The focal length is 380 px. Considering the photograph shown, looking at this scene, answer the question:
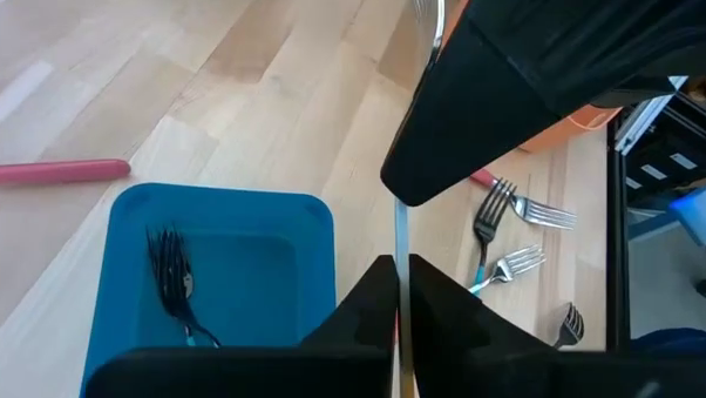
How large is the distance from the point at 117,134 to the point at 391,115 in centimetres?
24.1

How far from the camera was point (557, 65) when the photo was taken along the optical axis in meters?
0.071

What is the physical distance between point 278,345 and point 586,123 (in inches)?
14.40

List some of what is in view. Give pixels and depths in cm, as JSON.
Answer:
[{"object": "blue rectangular plastic bin", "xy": [218, 206], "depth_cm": 24.9}]

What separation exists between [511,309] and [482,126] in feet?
1.053

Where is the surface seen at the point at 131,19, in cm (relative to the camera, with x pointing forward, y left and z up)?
(32.7, 18.9, 15.3)

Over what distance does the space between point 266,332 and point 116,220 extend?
12.4 cm

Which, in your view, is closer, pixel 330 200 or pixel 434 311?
pixel 434 311

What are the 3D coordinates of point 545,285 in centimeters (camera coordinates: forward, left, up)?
(37.5, -19.5, -8.7)

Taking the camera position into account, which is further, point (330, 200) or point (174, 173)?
point (330, 200)

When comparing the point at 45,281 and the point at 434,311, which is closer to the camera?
the point at 434,311

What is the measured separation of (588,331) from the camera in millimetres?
373

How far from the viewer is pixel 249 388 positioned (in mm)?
35

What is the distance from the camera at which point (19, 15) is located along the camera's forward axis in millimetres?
295

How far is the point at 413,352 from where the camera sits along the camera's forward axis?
8.8 centimetres

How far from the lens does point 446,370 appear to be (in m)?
0.065

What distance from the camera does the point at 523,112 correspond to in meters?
0.076

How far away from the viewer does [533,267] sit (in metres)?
0.377
